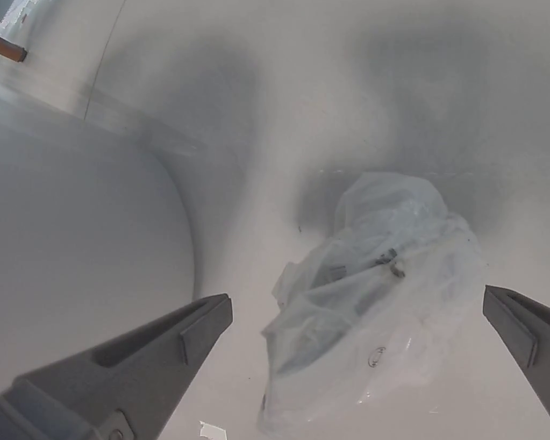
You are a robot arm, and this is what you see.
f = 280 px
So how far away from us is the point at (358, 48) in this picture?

around 0.157 m

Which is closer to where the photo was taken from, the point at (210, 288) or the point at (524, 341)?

the point at (524, 341)

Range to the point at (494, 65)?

around 0.119 m

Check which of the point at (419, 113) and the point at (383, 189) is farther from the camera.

the point at (419, 113)

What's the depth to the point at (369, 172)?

around 0.147 m

